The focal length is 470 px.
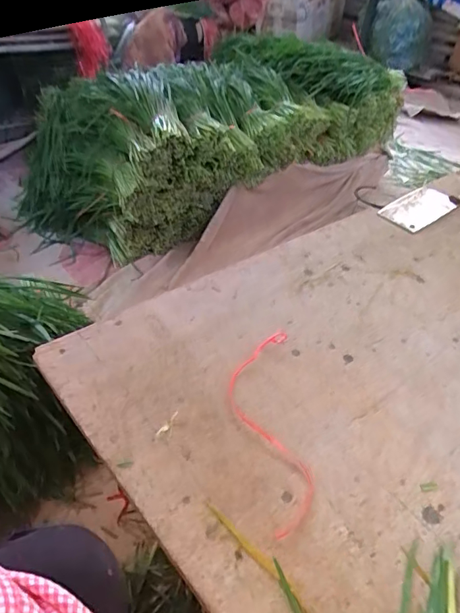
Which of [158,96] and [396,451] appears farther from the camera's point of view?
[158,96]

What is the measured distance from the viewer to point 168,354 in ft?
1.91

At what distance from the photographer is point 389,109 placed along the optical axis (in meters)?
1.55

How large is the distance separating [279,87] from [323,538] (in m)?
1.28

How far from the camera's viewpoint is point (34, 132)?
1.54 m

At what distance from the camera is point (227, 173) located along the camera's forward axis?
4.260 feet

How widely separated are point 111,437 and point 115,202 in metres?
0.86

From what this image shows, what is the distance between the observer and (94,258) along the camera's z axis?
1.32 m

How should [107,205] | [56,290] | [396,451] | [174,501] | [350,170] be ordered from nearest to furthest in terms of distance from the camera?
[174,501] → [396,451] → [56,290] → [107,205] → [350,170]

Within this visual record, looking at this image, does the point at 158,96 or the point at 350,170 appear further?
the point at 350,170

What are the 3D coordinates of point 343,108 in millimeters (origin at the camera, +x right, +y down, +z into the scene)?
(348, -607, 1442)

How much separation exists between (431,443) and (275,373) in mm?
190

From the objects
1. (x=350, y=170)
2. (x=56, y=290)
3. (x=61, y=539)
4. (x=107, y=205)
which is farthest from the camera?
(x=350, y=170)

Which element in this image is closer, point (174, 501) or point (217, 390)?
point (174, 501)

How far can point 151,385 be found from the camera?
0.55 m

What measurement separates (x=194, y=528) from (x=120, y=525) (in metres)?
0.41

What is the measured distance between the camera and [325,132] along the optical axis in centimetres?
143.6

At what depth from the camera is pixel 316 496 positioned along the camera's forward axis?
0.46 meters

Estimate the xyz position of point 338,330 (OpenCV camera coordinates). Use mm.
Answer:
(149, 33, 649)

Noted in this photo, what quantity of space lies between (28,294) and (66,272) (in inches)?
16.23

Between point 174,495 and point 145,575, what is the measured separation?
36.7 cm

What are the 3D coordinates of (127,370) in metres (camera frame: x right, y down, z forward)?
(-0.122, 0.075, 0.559)

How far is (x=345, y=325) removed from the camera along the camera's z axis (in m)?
0.66
